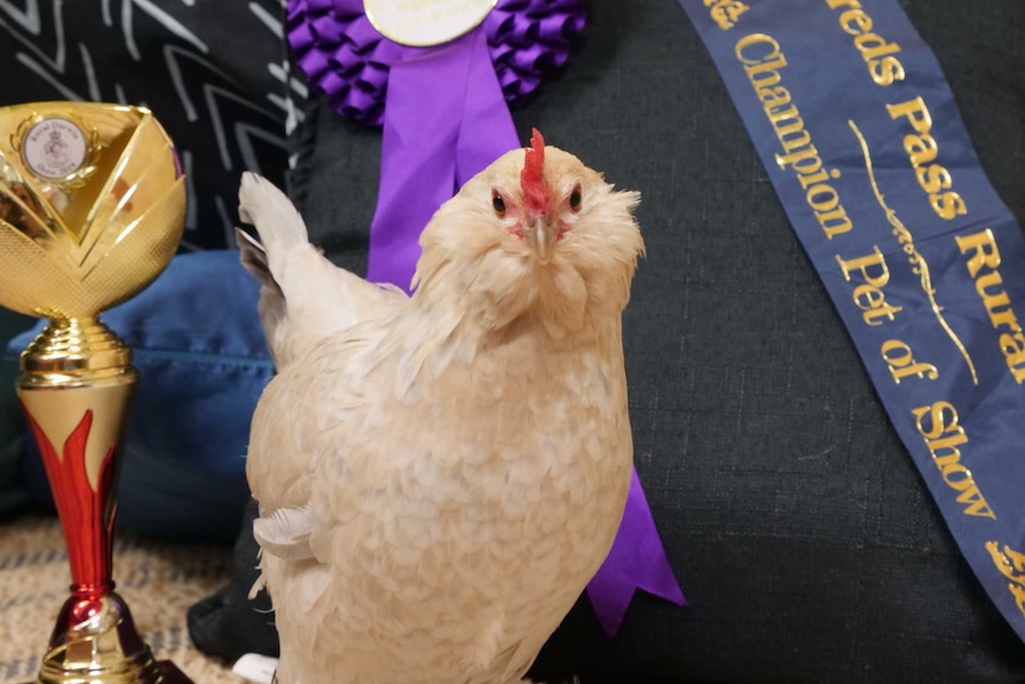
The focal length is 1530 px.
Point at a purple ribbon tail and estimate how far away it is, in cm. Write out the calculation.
Location: (433, 145)
Edges: (381, 281), (478, 29)
Apparent size = √((478 − 381)² + (281 − 29)²) = 270 px
Actual size ≈ 15.0 cm
Depth = focal length × actual size ÷ apparent size = 1530 × 15.0 ÷ 270 = 85.0 cm
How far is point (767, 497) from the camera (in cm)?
80.5
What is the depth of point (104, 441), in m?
0.82
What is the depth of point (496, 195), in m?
0.65
